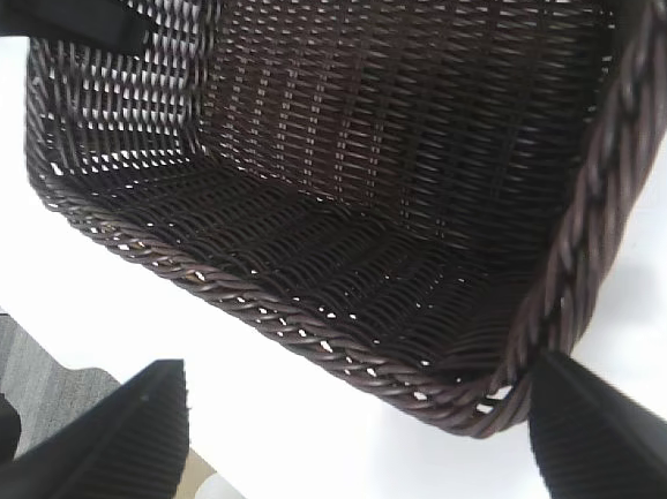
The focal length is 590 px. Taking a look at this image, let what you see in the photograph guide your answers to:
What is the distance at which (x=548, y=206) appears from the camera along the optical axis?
0.258 meters

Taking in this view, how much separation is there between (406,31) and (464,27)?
0.102 ft

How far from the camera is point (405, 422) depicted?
293 millimetres

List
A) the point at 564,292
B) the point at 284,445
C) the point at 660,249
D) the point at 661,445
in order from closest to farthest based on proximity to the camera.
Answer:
the point at 661,445, the point at 564,292, the point at 660,249, the point at 284,445

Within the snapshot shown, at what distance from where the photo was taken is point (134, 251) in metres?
0.254

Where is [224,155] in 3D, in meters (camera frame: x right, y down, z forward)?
(-0.067, -0.058, 0.365)

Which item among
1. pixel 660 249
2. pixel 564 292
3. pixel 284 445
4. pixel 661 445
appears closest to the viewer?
pixel 661 445

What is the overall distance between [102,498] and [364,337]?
116mm

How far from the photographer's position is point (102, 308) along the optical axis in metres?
0.443

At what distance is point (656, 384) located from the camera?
0.756ft

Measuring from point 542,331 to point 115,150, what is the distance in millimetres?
266

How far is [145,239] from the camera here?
0.256 meters

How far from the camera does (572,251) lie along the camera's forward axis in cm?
15.4

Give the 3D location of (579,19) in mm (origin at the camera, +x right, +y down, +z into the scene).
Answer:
(109, -102, 261)

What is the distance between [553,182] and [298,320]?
5.25 inches

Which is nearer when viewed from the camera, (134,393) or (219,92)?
(134,393)

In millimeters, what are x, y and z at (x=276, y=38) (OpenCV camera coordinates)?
(-34, -125, 352)

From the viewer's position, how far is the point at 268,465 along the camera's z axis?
13.31 inches

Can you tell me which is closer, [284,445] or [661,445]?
[661,445]

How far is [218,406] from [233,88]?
194 mm

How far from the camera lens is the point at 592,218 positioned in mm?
150

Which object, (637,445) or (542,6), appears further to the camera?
(542,6)

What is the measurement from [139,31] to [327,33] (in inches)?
4.10
